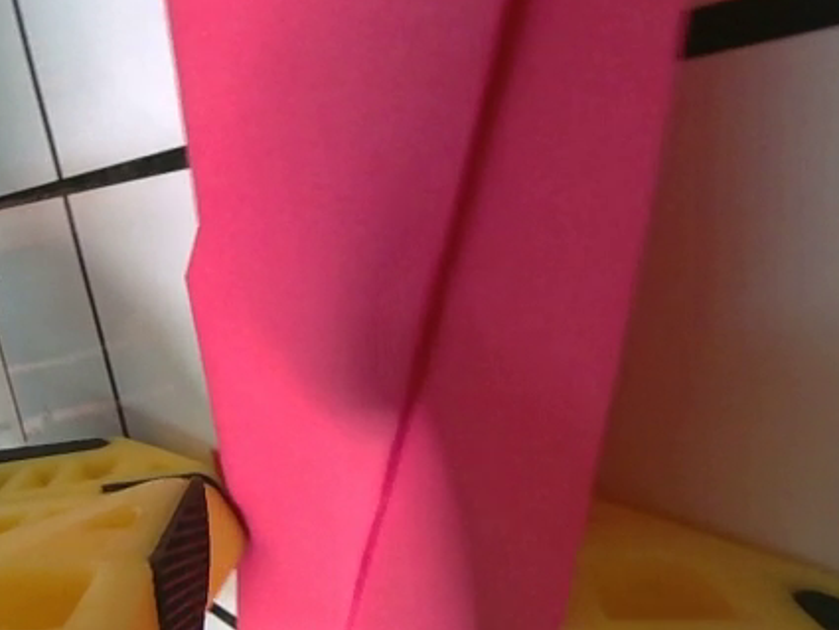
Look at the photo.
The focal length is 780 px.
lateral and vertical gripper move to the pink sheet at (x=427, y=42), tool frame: right: 9 mm; up: 53 mm
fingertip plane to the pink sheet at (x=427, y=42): 13 mm
